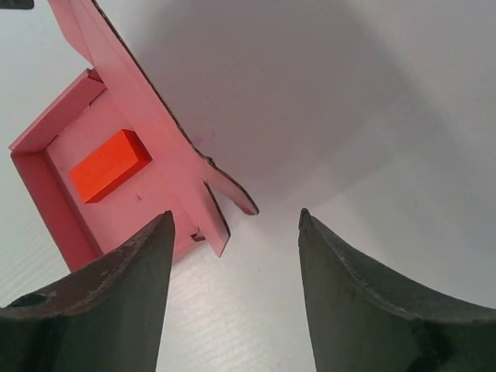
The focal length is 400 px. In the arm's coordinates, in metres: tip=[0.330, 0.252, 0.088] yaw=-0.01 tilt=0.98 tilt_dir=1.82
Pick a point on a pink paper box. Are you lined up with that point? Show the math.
Pink paper box: pixel (164, 192)
Spot straight below the gripper: (287, 214)
Offset right in the image: about -0.078 m
Offset up in the image: about 0.012 m
Image right, in the arm's axes = (cos(yaw), sin(yaw)) = (cos(-0.01), sin(-0.01)) = (1.000, -0.010)
Image up, in the arm's axes = (-sin(yaw), cos(yaw)) = (0.010, 1.000)
Move = offset right * image right + offset up * image up = -0.078 * (1.000, -0.010) + 0.012 * (0.010, 1.000) = (-0.078, 0.013) m
Target = tip + move = (0.330, 0.252) + (-0.078, 0.013) = (0.252, 0.265) m
Length of the move = sqrt((-0.078)^2 + 0.013^2) = 0.079 m
Lined up (within 0.02 m)? 0.079 >= 0.02, so no
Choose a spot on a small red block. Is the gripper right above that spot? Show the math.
Small red block: pixel (118, 157)
Spot straight below the gripper: (287, 214)
Offset right in the image: about -0.103 m
Offset up in the image: about 0.034 m
Image right, in the arm's axes = (cos(yaw), sin(yaw)) = (cos(-0.01), sin(-0.01)) = (1.000, -0.010)
Image up, in the arm's axes = (-sin(yaw), cos(yaw)) = (0.010, 1.000)
Move = offset right * image right + offset up * image up = -0.103 * (1.000, -0.010) + 0.034 * (0.010, 1.000) = (-0.103, 0.035) m
Target = tip + move = (0.330, 0.252) + (-0.103, 0.035) = (0.227, 0.287) m
Length of the move = sqrt((-0.103)^2 + 0.035^2) = 0.109 m
Lined up (within 0.02 m)? 0.109 >= 0.02, so no
